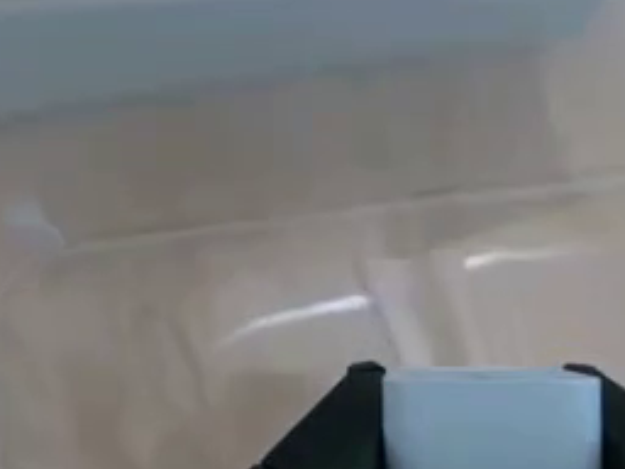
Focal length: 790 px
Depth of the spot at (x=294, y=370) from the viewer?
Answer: 0.167 meters
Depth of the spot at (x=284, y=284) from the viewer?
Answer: 0.171 meters
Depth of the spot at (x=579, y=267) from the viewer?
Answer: 0.176 meters
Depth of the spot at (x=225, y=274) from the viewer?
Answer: 0.171 meters
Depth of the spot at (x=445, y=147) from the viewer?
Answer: 0.180 meters
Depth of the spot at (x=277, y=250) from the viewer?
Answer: 0.172 meters
